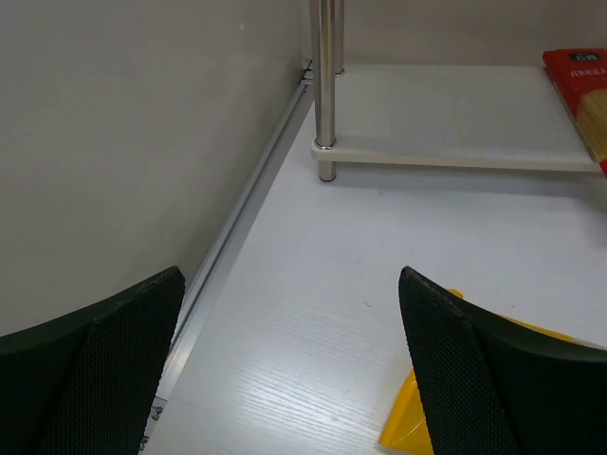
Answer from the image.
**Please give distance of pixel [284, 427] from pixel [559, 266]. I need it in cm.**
Approximately 36.9 cm.

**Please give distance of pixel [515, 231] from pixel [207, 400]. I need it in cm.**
Approximately 42.3 cm.

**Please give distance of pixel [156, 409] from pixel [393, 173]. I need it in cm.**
Approximately 42.4 cm.

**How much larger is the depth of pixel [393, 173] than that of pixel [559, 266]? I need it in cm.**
Pixel [393, 173] is 9.9 cm farther back.

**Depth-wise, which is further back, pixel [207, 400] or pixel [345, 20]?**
Pixel [345, 20] is farther.

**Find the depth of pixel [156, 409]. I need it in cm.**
38.7 cm or so.

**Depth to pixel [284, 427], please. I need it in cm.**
I'd estimate 37.0 cm.

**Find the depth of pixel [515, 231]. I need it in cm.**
47.6 cm or so.

